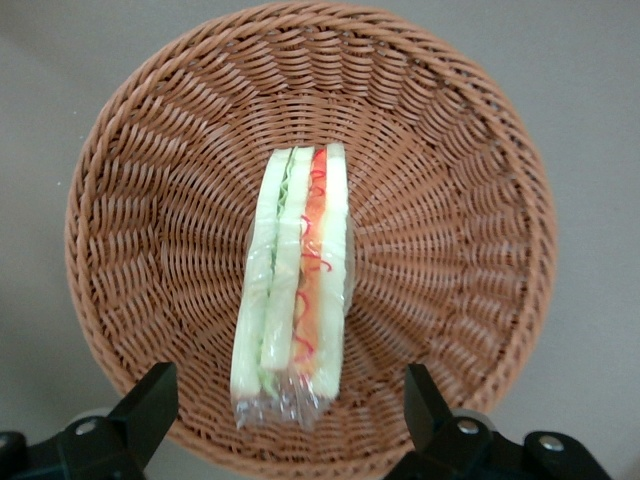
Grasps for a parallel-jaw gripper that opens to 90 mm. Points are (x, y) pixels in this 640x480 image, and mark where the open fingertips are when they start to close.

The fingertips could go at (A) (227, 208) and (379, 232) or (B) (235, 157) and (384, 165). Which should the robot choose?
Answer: A

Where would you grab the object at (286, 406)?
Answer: [[227, 262], [370, 264]]

